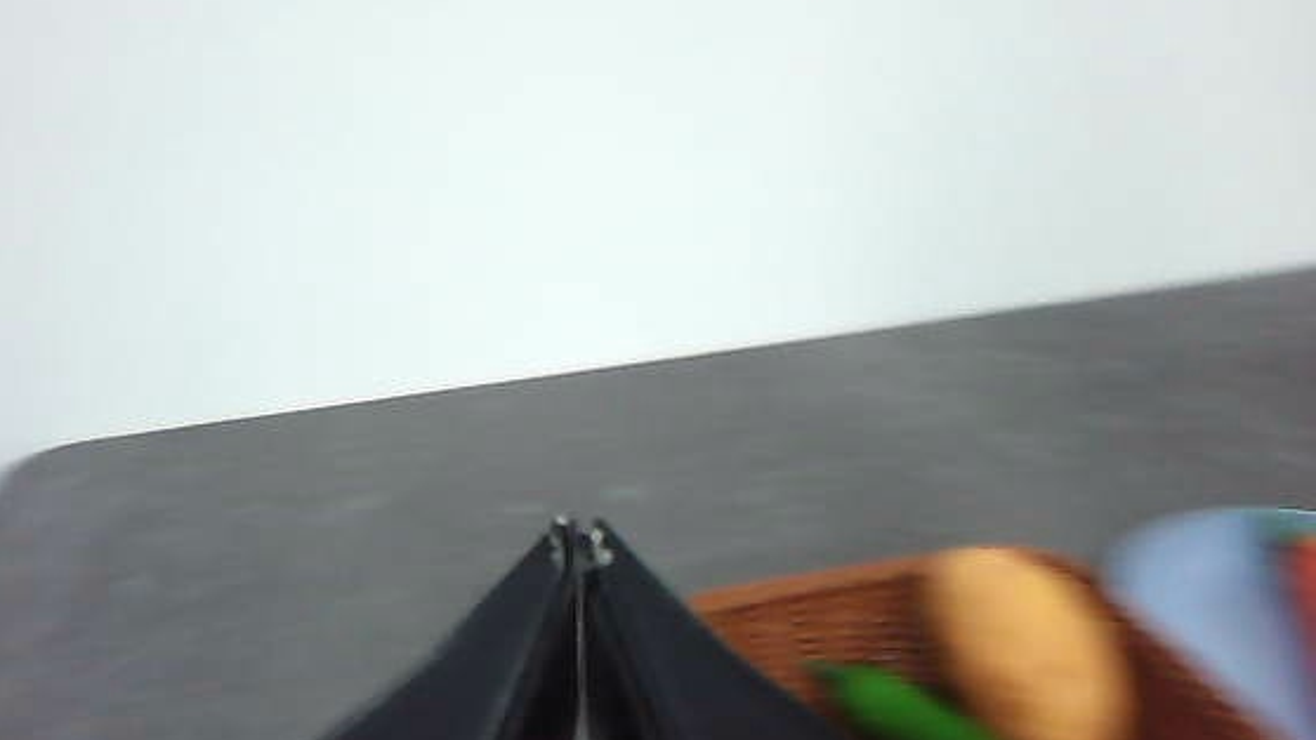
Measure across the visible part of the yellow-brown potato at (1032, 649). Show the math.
True size ~ 7.3 cm
Edge pixels: (943, 678), (1114, 624)
Apparent size = sqrt((1114 - 943)**2 + (678 - 624)**2) = 179 px
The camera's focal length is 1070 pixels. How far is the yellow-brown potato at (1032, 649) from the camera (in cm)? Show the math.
Depth = focal length * true size / apparent size = 1070 * 7.3 / 179 = 43.6 cm
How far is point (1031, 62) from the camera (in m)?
0.816
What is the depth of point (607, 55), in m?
0.754
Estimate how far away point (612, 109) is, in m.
0.771
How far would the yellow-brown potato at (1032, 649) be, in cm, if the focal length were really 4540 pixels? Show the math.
Depth = focal length * true size / apparent size = 4540 * 7.3 / 179 = 185.2 cm
